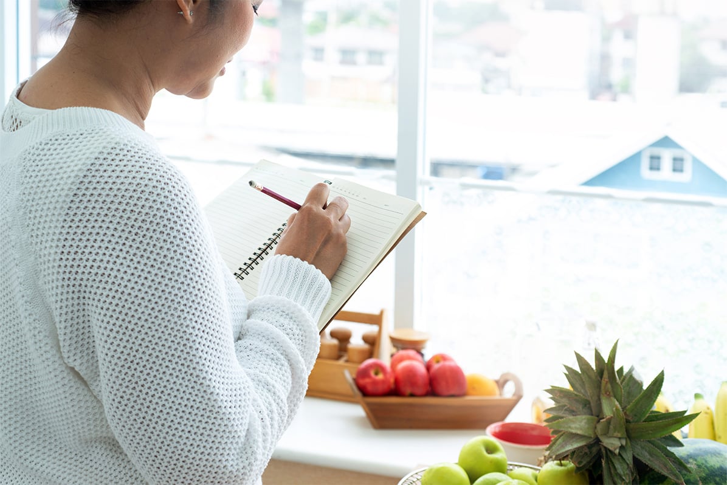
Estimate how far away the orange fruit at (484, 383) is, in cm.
167.3
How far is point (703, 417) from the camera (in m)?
1.352
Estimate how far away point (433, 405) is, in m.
1.640
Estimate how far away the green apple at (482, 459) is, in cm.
115.1
